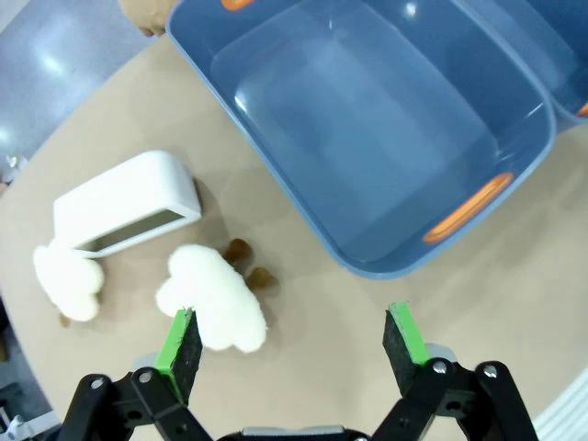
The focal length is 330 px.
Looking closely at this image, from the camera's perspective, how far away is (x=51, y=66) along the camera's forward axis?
1.42 metres

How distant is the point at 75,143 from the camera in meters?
0.33

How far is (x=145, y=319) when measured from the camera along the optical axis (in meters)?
0.30

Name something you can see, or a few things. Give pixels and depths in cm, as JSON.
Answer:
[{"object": "white plush sheep", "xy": [213, 298], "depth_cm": 25.8}]

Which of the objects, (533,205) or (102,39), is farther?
(102,39)

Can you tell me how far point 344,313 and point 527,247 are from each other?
190mm

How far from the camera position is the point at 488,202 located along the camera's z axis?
192mm

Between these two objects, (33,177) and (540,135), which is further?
(33,177)

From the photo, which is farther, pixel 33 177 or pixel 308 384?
pixel 33 177

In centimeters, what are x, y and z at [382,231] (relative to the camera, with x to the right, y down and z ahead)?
(7.7, 0.6, 28.0)

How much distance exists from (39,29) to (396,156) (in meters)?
2.57

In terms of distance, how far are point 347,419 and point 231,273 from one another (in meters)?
0.17

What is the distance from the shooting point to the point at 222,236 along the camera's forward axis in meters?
0.30

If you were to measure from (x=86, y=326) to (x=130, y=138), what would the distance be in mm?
213

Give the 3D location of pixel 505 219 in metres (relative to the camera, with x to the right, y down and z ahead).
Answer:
(0.201, -0.006, 0.271)

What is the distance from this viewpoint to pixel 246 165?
303 mm

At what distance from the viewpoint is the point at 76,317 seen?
27.8 centimetres

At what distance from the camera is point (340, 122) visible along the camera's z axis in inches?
11.53
